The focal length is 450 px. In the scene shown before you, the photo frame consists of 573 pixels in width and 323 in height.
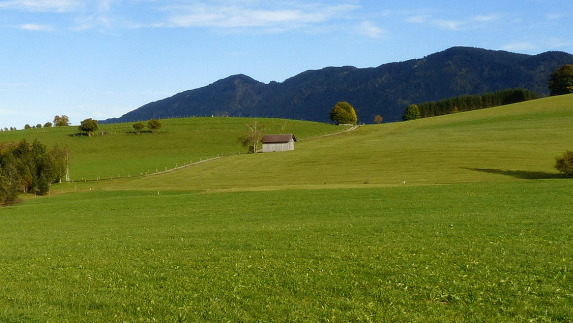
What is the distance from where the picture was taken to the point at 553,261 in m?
12.9

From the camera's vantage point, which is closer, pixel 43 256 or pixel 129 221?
pixel 43 256

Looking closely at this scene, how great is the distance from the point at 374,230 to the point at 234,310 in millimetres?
10839

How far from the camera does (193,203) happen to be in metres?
39.8

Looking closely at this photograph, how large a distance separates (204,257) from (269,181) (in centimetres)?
5023

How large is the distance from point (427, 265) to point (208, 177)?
64.1 m

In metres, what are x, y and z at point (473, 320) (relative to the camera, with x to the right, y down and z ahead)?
(3.82, 3.24, 9.16)

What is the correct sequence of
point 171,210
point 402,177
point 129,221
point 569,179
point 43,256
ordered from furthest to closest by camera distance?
point 402,177 > point 569,179 > point 171,210 > point 129,221 > point 43,256

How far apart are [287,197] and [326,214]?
38.8 feet

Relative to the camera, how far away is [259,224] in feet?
82.2

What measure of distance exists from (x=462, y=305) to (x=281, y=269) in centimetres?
517

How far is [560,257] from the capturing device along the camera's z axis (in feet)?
43.3

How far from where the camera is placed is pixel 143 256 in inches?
635

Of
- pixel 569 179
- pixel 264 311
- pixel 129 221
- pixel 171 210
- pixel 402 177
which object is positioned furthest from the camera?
pixel 402 177

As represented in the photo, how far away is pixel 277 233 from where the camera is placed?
2017 centimetres

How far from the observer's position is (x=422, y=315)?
9.50 metres

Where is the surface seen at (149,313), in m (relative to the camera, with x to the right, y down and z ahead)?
(-3.10, 3.42, 10.15)

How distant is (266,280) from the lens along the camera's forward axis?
12.2 meters

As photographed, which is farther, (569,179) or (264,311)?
(569,179)

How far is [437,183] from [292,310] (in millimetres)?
44071

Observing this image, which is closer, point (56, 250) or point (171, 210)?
point (56, 250)

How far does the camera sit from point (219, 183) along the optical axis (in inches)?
2625

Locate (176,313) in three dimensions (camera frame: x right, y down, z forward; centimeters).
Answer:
(-246, 338, 1002)
